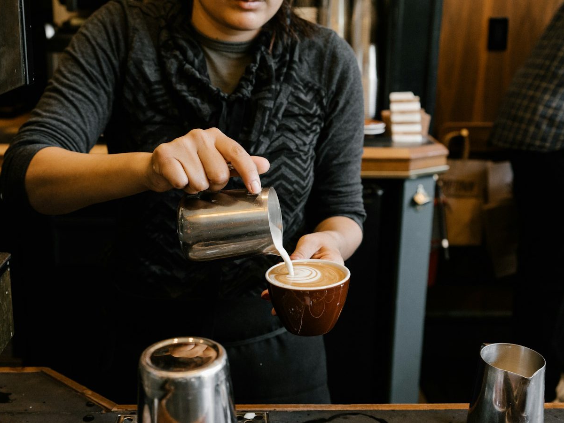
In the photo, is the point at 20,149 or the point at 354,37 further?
the point at 354,37

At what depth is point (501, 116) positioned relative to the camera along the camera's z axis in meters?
2.50

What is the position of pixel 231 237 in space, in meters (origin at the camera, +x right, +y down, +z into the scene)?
(-0.07, 0.04, 0.95)

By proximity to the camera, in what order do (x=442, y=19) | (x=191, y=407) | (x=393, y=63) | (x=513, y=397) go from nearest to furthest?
(x=191, y=407) → (x=513, y=397) → (x=393, y=63) → (x=442, y=19)

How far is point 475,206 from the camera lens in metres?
2.71

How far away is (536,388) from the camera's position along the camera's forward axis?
2.82 feet

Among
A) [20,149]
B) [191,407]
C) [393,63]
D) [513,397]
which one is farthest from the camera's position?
[393,63]

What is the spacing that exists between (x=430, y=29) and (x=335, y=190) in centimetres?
125

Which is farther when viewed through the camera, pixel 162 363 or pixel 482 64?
pixel 482 64

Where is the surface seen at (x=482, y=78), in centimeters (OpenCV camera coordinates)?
(94, -62, 305)

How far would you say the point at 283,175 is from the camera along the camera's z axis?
130 centimetres

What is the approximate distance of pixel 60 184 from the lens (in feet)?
3.58

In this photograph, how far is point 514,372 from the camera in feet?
2.94

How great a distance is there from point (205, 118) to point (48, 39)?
1324mm

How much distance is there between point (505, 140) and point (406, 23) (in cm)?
57

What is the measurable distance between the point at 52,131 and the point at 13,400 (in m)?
0.46

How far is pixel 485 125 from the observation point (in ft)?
9.91

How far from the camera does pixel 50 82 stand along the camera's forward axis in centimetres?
122

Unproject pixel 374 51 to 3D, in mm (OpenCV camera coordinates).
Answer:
(359, -621, 2533)

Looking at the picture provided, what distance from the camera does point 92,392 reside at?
1034 mm

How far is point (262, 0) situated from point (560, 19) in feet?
5.50

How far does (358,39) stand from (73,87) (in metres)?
1.55

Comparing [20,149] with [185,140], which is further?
[20,149]
